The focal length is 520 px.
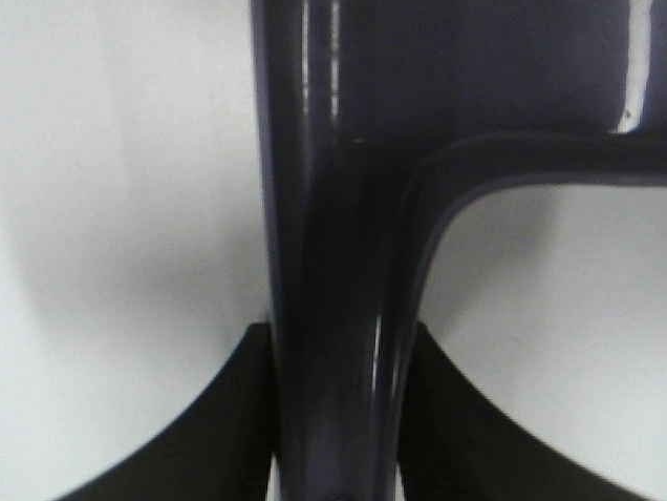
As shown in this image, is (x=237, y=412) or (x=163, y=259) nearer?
(x=237, y=412)

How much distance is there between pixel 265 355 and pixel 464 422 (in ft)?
0.13

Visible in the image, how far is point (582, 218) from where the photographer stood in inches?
4.58

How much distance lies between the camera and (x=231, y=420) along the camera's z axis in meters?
0.08

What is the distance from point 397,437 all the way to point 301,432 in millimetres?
30

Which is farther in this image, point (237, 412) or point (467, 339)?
point (467, 339)

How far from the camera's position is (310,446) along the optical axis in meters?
0.13

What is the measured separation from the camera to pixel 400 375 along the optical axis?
0.351 ft

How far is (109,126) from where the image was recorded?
104mm

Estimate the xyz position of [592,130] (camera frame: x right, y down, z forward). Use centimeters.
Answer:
(5.4, -2.5, 10.7)

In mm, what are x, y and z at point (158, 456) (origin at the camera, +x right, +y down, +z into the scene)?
(-23, 28, 71)

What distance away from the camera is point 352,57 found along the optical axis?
99mm

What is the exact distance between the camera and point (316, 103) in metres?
0.10

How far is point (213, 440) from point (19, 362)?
8.5cm

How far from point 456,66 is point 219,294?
7.2 cm

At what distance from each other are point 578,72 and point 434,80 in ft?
0.09

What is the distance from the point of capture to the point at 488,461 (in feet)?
0.23

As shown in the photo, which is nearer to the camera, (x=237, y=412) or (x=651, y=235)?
(x=237, y=412)

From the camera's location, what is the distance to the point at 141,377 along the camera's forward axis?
0.441 feet

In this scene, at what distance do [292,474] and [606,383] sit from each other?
86 millimetres

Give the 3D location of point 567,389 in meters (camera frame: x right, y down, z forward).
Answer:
(0.062, 0.037, 0.141)
